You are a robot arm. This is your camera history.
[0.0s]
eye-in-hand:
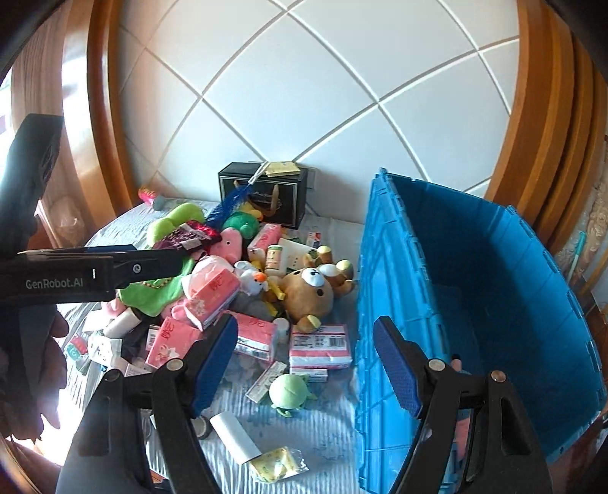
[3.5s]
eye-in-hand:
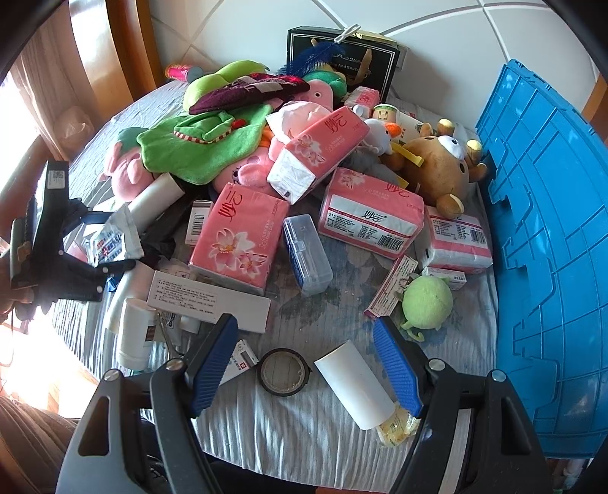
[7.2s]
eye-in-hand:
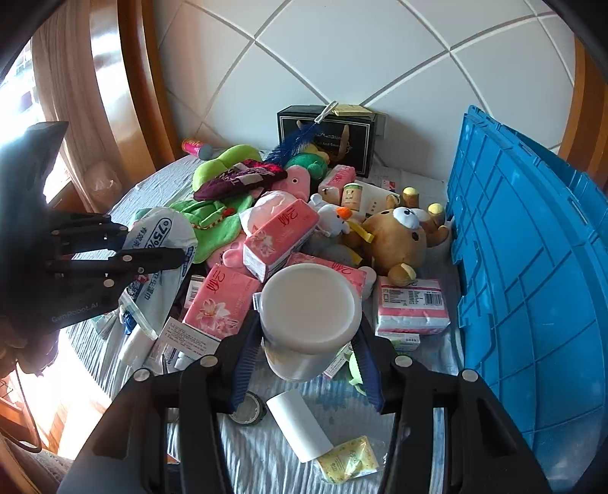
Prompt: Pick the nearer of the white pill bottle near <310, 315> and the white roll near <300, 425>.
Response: The white pill bottle.

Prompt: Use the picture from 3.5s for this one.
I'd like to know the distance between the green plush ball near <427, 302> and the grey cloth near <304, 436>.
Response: Roughly 8.4 inches.

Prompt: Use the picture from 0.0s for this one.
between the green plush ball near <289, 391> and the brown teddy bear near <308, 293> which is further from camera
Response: The brown teddy bear.

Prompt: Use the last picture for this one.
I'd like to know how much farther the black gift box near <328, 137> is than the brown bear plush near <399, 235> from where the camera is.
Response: Roughly 9.8 inches.

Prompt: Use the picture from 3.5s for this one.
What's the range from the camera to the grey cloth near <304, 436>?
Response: Roughly 8.4 inches.

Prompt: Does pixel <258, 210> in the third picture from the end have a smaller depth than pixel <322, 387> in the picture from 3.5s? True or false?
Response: False.

